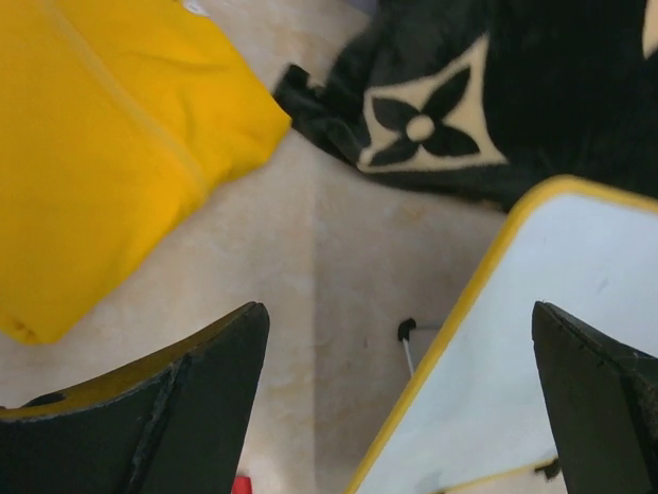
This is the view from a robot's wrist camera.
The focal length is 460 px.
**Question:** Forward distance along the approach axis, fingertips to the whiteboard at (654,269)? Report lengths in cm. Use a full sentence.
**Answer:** The along-axis distance from the fingertips to the whiteboard at (654,269) works out to 10.0 cm.

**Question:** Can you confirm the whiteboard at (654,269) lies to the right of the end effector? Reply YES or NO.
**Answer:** YES

